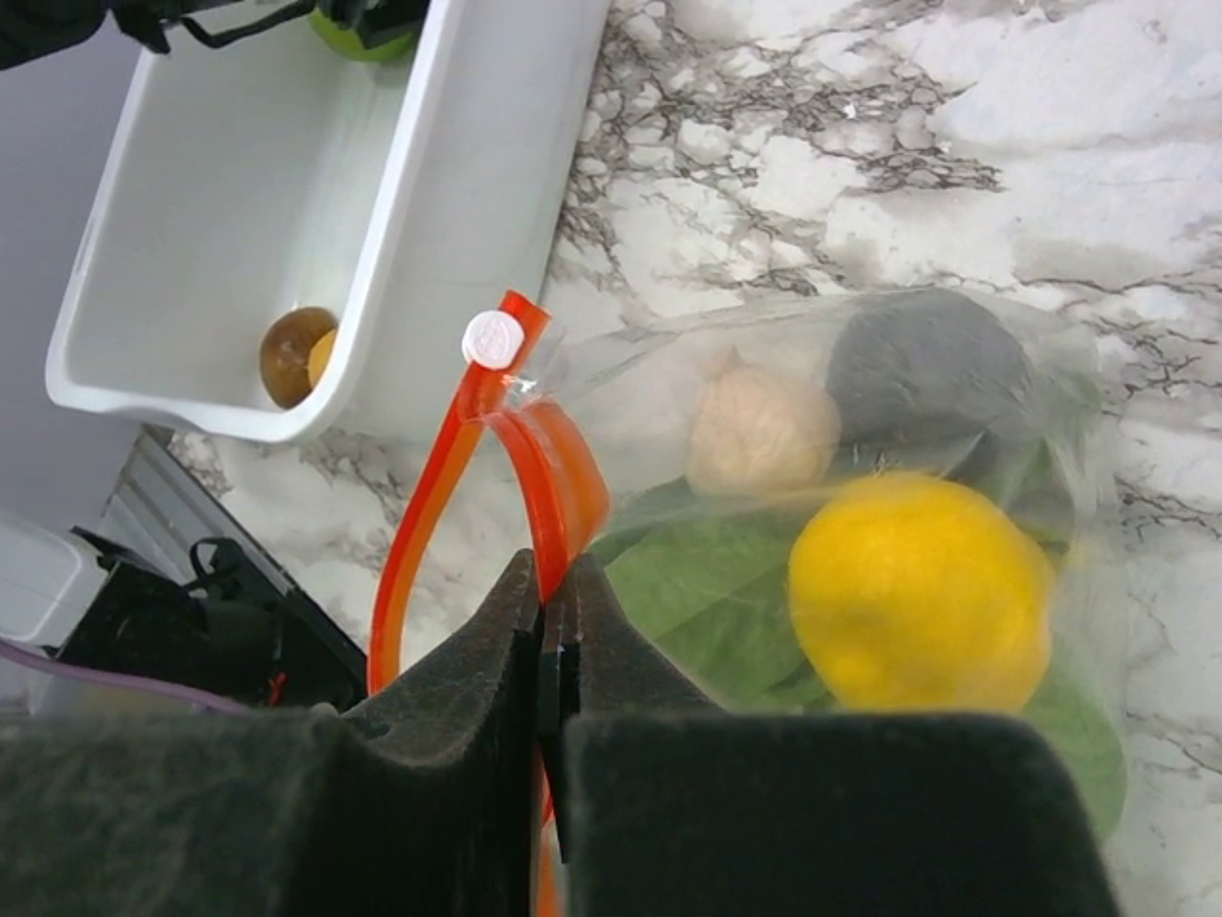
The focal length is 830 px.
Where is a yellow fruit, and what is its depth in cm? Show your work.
Position in the image: (923, 577)
Edge pixels: (789, 589), (1048, 593)
Apparent span = √((1048 - 789)² + (593 - 589)²) = 259 px
Physical span ≈ 6.8 cm
Distance from the camera = focal length × physical span / apparent span = 830 × 6.8 / 259 = 21.8 cm
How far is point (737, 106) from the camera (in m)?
0.454
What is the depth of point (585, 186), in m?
0.505
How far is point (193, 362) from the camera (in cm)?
59.8
